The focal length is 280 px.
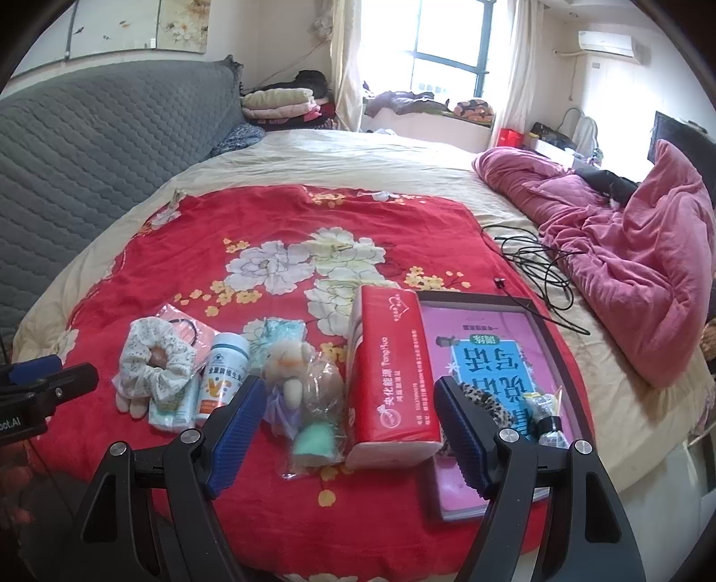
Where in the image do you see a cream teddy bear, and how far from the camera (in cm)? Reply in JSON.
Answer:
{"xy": [287, 363], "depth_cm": 24.7}

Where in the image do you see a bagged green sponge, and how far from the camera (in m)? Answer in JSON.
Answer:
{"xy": [316, 441], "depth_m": 0.225}

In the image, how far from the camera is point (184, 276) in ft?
1.39

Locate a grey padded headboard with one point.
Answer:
(90, 147)

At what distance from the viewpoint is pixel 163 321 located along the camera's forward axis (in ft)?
0.89

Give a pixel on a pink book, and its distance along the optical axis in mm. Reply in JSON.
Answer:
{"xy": [488, 358], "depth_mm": 342}

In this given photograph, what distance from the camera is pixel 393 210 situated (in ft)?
2.07

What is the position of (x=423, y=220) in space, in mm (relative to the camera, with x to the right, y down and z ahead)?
(167, -204, 617)

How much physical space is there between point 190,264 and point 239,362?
0.28 meters

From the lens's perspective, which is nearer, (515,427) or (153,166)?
(515,427)

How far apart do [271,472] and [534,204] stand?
974 mm

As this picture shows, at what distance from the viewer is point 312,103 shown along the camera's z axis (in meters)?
1.56

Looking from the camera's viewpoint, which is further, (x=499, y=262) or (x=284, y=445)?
(x=499, y=262)

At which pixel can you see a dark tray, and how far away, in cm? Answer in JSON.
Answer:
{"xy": [554, 353], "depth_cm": 32.6}

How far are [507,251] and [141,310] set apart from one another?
2.504 feet

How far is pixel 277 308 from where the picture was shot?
38.3 centimetres

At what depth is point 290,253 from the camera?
1.625ft

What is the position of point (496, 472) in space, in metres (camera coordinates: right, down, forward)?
(0.042, 0.048, 0.062)

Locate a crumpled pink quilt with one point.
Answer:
(627, 250)

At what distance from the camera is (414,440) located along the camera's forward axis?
0.19 meters

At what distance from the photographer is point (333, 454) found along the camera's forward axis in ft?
0.72

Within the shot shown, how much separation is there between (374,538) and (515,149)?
4.119 ft

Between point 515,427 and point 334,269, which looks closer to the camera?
point 515,427
